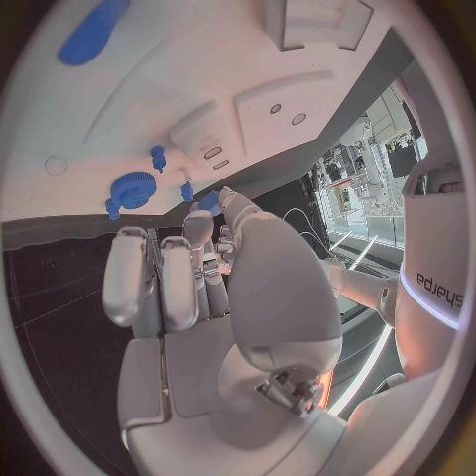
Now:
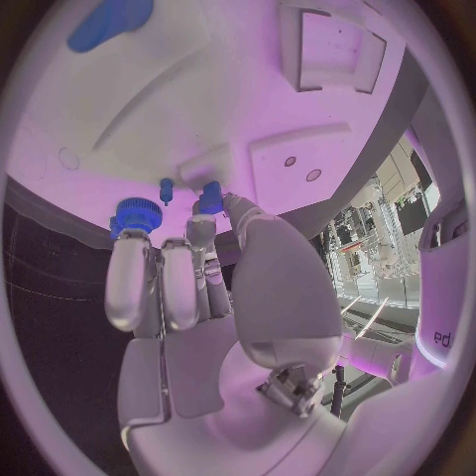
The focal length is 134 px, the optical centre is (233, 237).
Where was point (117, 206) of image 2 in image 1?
[111, 187]
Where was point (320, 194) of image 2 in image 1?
[307, 136]
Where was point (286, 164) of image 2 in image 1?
[271, 111]
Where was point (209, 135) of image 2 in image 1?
[196, 96]
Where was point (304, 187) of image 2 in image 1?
[290, 131]
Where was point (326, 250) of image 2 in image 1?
[316, 188]
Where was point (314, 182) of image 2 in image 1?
[300, 125]
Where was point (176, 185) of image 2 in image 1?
[166, 150]
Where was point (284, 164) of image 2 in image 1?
[269, 111]
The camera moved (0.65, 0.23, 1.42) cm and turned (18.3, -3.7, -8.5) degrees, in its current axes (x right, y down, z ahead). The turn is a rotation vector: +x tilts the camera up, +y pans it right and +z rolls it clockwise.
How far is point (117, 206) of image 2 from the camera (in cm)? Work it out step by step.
Match in image 1: (111, 187)
Lens distortion: too large to triangulate
Depth by eye ≈ 12.7 cm
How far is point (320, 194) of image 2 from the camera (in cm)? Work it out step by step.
Match in image 1: (307, 136)
Lens distortion: too large to triangulate
Depth by eye ≈ 20.1 cm
